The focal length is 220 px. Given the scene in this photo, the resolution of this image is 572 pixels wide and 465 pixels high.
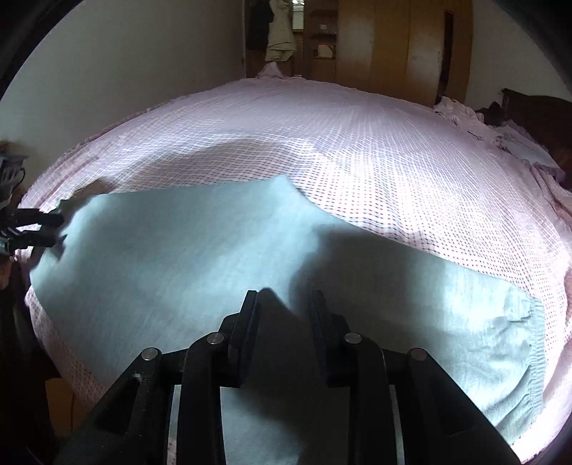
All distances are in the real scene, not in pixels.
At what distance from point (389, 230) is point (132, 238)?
0.234 metres

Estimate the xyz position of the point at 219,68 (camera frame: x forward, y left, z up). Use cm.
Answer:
(201.8, 81.6, 216.0)

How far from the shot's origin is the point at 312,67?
6.828 feet

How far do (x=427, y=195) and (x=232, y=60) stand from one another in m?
3.195

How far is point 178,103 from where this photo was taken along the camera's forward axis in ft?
2.087

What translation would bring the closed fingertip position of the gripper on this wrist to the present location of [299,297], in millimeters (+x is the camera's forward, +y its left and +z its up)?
(4, -8, 2)

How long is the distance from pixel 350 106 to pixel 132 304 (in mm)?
707

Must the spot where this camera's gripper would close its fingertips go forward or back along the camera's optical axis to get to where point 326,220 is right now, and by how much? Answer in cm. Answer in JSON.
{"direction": "forward", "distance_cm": 3.9}

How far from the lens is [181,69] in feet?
4.912

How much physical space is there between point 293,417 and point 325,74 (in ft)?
9.569

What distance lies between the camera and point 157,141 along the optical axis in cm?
35.1

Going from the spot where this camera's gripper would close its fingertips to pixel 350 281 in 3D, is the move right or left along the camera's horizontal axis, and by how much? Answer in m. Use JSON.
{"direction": "right", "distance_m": 0.042}

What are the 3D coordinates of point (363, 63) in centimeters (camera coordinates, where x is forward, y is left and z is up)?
(172.2, -86.2, 197.6)

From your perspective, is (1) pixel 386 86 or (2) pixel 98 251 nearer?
(2) pixel 98 251

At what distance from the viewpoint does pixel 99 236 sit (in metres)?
0.166

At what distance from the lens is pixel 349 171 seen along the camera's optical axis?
25.2 cm

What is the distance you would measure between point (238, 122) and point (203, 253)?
351 mm

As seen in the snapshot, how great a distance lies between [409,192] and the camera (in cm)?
23.0

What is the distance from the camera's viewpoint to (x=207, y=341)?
74 mm

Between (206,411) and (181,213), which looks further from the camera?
(181,213)

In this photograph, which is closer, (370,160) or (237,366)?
(237,366)

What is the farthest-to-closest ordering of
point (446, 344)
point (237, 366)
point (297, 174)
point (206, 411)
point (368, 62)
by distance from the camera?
1. point (368, 62)
2. point (297, 174)
3. point (446, 344)
4. point (237, 366)
5. point (206, 411)

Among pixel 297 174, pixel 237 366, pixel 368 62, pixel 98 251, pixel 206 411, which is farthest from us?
pixel 368 62

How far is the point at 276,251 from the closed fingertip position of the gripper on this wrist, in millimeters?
39

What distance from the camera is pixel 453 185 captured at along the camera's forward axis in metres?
0.249

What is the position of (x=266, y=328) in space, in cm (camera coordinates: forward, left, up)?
(12.1, 1.1, -5.0)

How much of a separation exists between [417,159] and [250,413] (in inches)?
15.22
